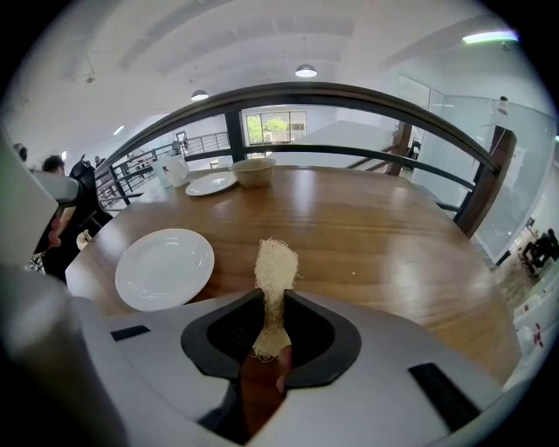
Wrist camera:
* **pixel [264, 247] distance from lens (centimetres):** 11.8
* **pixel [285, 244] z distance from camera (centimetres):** 17.2
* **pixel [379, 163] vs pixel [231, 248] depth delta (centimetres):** 145.5
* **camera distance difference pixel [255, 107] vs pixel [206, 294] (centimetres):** 27.0
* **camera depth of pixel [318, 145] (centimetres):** 46.1
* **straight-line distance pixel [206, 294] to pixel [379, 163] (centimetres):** 242.9
